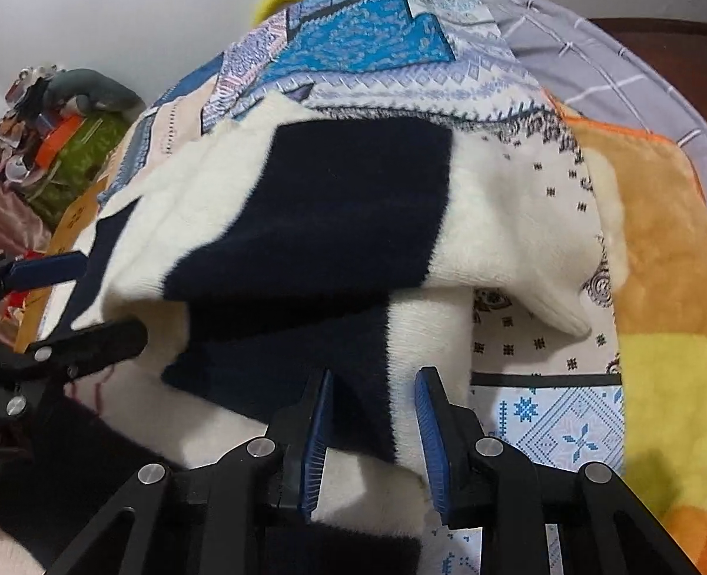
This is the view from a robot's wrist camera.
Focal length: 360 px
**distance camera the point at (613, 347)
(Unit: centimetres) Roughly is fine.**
17

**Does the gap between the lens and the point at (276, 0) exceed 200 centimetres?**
No

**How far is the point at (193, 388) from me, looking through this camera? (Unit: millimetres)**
144

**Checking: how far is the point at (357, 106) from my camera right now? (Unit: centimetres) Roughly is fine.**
28

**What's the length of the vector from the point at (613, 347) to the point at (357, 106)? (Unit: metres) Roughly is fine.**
0.26

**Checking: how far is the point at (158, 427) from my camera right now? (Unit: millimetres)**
134

